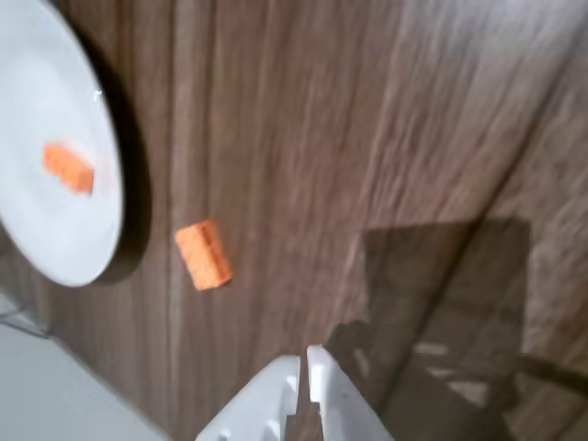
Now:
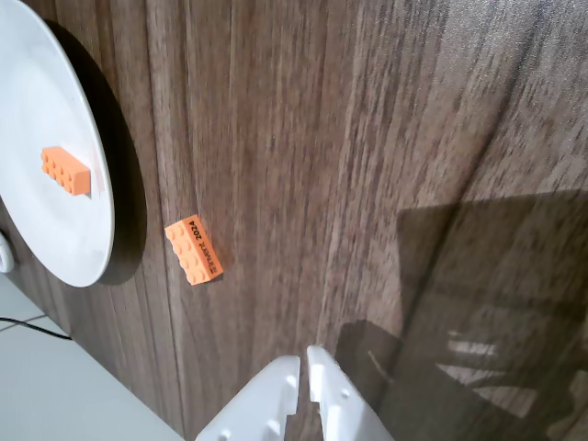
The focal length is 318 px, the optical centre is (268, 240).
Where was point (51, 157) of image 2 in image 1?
[54, 152]
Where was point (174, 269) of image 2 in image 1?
[176, 273]
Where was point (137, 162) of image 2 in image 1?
[147, 164]
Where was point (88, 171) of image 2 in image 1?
[93, 170]
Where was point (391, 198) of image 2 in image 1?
[412, 220]
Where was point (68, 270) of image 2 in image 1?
[60, 268]
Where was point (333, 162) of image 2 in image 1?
[357, 182]
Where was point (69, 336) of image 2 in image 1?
[46, 334]
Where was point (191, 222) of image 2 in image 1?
[203, 228]
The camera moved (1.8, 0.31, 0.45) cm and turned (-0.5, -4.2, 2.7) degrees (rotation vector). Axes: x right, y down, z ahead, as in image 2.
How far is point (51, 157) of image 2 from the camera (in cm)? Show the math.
Same point in image 1: (54, 152)
Lens distortion: small
Without the rotation = (54, 152) rotated by (0.5, 4.2, -2.7) degrees = (82, 162)
Disparity in x = 82 − 51 = 31 px
Pixels from centre = 82 − 268 = -186 px
Depth = (focal length × move right − pixels from centre × move ahead) / disparity = (318 × 1.8 − (-186) × 0.45) / 31 = (572.4 − (-83.7)) / 31 = 656.1 / 31 = 21.2 cm
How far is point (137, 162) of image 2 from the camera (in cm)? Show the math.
Same point in image 1: (147, 164)
Lens distortion: small
Without the rotation = (147, 164) rotated by (0.5, 4.2, -2.7) degrees = (169, 168)
Disparity in x = 169 − 137 = 32 px
Pixels from centre = 169 − 268 = -99 px
Depth = (focal length × move right − pixels from centre × move ahead) / disparity = (318 × 1.8 − (-99) × 0.45) / 32 = (572.4 − (-44.55)) / 32 = 616.95 / 32 = 19.3 cm
